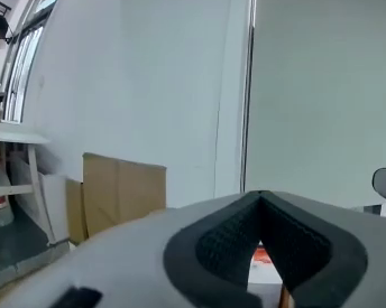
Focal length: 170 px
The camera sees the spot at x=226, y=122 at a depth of 76.4 cm.
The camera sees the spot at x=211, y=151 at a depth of 82.3 cm.
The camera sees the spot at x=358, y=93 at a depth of 63.5 cm.
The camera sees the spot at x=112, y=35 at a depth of 104.7 cm.
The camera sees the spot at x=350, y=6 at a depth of 52.2 cm.
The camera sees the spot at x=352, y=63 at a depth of 61.4 cm.
